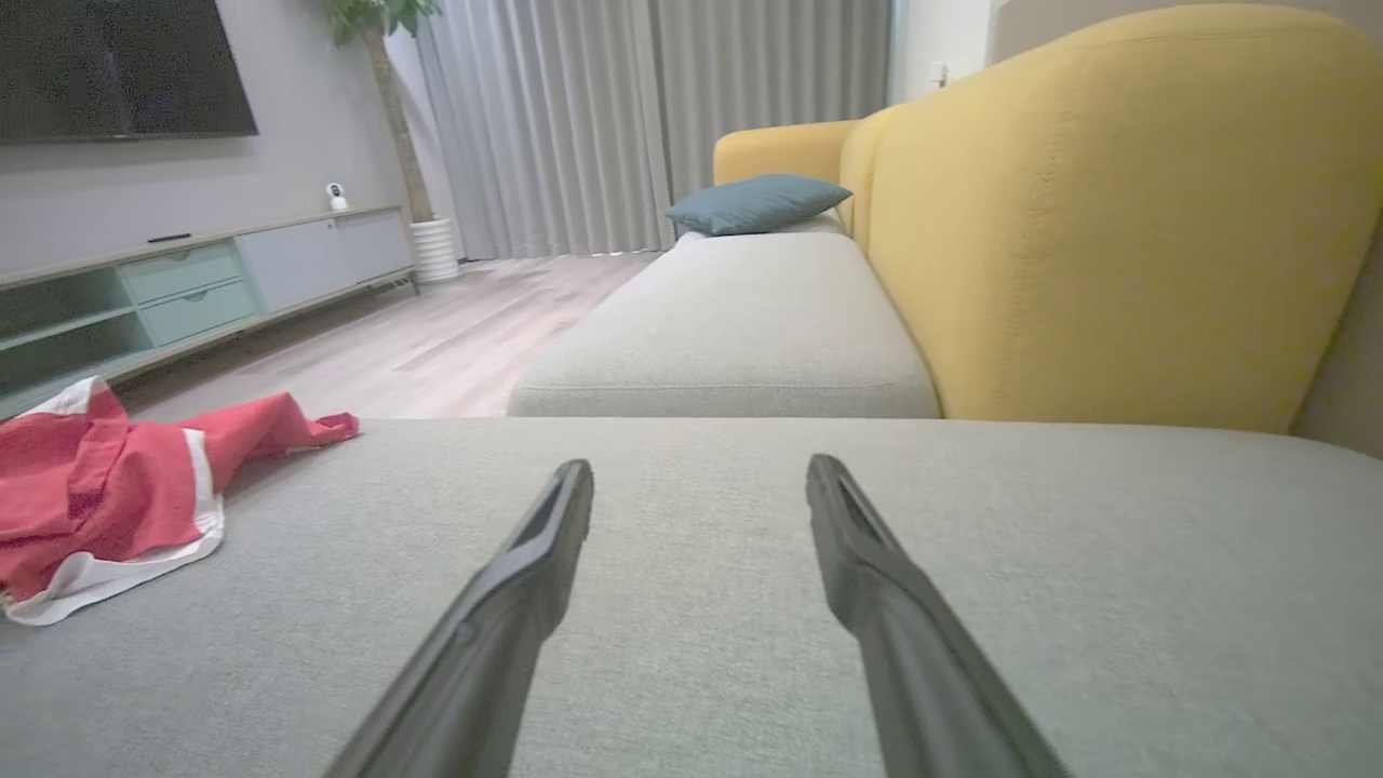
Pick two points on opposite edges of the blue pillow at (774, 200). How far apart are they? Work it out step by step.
True span ~ 52.5 cm
Opposite edges: (679, 223), (839, 186)
Span in pixels = sqrt((839 - 679)**2 + (223 - 186)**2) = 164 px
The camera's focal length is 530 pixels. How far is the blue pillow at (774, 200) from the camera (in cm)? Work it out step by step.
Distance from the camera = focal length * true span / span in pixels = 530 * 52.5 / 164 = 169.7 cm
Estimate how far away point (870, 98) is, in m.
3.14
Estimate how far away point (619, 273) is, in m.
3.11
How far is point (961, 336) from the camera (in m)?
0.60
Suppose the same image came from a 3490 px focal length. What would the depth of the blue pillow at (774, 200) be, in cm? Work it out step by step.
Distance from the camera = focal length * true span / span in pixels = 3490 * 52.5 / 164 = 1117.2 cm
